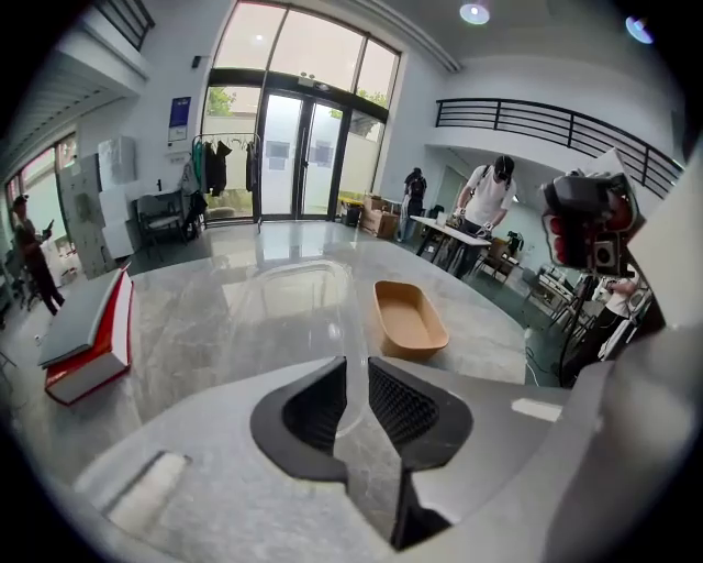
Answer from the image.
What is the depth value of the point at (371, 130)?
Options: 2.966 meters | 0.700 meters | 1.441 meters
2.966 meters
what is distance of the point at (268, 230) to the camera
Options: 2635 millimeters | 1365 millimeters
2635 millimeters
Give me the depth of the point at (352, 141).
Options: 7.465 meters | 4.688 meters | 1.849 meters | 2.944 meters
2.944 meters
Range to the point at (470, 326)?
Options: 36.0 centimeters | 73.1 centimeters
36.0 centimeters
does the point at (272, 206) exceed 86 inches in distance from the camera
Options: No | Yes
Yes
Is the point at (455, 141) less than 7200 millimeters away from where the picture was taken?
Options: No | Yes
Yes
